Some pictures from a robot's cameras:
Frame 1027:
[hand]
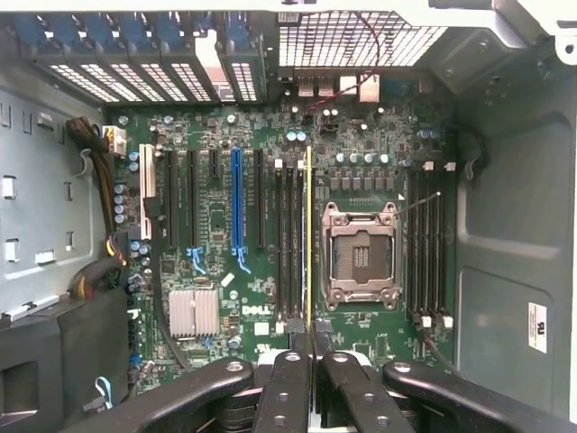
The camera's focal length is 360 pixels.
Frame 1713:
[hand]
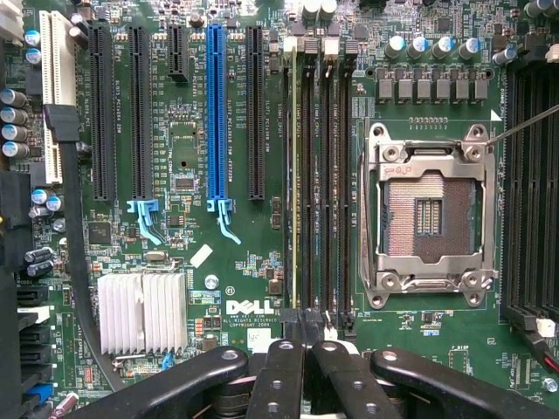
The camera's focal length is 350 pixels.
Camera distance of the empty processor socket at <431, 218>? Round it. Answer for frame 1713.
Approximately 19 centimeters.
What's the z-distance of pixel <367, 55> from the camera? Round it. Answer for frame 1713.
About 19 centimeters from the camera.
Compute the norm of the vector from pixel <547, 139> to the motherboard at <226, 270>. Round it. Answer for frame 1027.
I get 27 centimeters.
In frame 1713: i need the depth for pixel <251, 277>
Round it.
It's 19 centimeters away.
